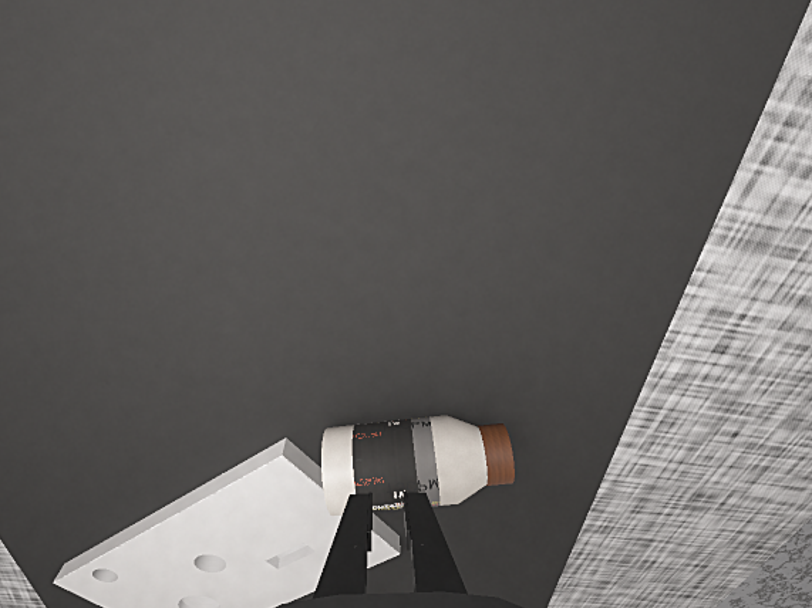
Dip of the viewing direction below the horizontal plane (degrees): 61°
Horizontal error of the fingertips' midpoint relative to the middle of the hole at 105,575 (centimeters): 25 cm
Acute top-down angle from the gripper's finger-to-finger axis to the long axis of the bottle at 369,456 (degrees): 6°
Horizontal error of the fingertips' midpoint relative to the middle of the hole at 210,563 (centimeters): 19 cm
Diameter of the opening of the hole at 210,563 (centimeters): 2 cm
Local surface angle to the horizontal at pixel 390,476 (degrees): 34°
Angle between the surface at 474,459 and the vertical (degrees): 41°
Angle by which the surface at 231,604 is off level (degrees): 0°
